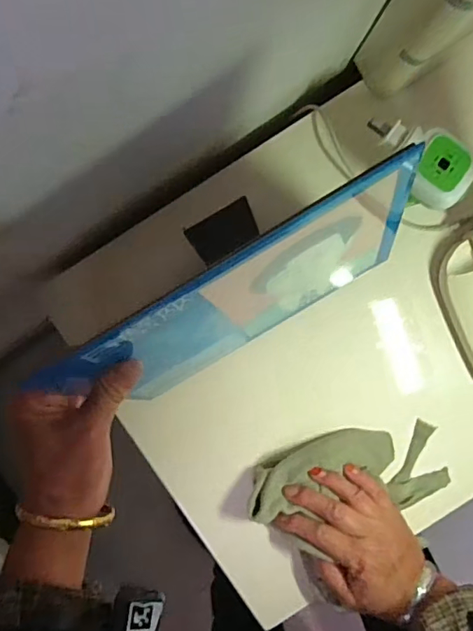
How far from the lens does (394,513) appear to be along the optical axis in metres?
0.461

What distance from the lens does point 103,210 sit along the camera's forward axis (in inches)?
16.29

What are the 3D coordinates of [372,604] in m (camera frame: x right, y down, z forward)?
(0.117, 0.249, 0.432)

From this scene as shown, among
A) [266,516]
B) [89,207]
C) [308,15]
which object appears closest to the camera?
[308,15]

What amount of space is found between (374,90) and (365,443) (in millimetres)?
324

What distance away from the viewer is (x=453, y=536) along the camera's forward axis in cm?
116.1

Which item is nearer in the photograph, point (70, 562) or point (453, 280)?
point (70, 562)

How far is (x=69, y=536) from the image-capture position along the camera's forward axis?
11.69 inches

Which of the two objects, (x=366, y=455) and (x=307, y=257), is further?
(x=366, y=455)

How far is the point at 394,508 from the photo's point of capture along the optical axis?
1.519 ft

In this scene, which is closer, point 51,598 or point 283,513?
point 51,598

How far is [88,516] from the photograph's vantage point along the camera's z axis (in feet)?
1.000

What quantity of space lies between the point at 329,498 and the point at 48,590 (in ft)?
0.842

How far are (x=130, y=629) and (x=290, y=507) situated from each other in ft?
0.651

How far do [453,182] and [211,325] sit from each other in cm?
21.8

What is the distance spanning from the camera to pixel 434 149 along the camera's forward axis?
0.380 meters

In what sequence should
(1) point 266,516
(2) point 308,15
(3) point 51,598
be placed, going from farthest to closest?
(1) point 266,516, (2) point 308,15, (3) point 51,598

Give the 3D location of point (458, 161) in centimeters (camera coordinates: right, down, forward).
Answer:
(17.0, -11.7, 38.2)

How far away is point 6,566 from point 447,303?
39.7 centimetres

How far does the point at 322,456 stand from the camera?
46.2 cm

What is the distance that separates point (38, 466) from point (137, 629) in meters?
0.113

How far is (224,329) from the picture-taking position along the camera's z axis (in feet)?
1.181

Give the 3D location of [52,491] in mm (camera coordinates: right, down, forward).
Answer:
(-107, 102, 291)
